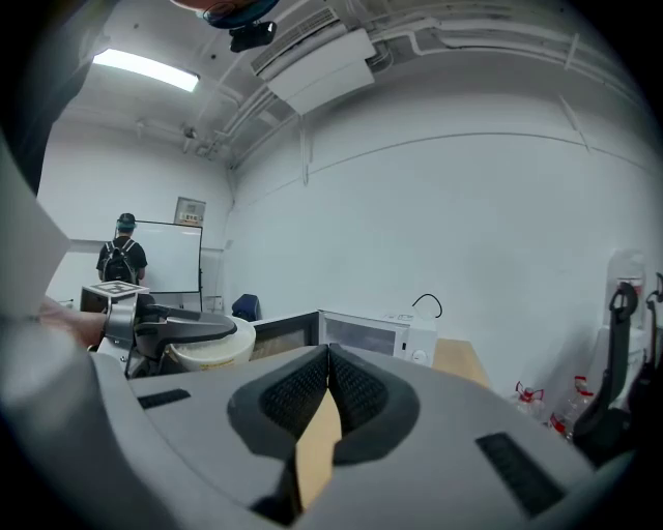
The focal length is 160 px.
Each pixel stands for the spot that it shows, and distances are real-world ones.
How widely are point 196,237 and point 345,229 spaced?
72.20 inches

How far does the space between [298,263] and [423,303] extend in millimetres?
1002

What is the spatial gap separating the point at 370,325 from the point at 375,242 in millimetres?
663

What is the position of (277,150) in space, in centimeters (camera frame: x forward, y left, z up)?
(167.5, 68.5, 146.1)

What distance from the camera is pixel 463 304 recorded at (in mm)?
706

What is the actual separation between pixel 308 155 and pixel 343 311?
5.064ft

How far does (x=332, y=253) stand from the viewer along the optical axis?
118.0 centimetres

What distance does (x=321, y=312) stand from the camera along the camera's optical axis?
56.5cm

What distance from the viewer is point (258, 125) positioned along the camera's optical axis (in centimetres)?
153.1

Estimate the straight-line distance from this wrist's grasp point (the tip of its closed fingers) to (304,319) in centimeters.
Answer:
44.3

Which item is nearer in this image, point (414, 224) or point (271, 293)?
point (414, 224)

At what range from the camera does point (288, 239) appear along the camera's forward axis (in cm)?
143.4

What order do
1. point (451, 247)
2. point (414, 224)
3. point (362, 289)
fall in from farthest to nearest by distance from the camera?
1. point (362, 289)
2. point (414, 224)
3. point (451, 247)

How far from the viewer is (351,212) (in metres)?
1.110

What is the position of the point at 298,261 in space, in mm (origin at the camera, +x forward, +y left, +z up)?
(1349, 280, 32)

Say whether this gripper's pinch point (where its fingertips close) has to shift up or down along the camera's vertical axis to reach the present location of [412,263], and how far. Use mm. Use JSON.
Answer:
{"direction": "up", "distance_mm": 63}

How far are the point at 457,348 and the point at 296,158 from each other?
2.041 meters

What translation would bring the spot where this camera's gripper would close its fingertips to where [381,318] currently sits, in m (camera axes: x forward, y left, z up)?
(0.360, -0.167, -0.115)

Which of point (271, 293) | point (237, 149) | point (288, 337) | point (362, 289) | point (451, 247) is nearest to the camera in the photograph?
point (288, 337)

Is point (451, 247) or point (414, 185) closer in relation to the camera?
point (451, 247)

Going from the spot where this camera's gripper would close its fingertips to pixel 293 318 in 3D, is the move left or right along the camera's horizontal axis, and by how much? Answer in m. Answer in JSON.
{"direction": "left", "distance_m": 0.114}

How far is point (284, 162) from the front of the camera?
5.146ft

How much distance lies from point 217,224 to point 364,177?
2212 mm

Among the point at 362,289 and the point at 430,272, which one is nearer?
the point at 430,272

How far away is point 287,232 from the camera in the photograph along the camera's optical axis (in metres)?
1.447

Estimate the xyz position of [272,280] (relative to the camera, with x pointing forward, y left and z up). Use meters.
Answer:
(1.527, 0.587, -0.152)

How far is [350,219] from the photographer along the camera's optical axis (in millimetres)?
1112
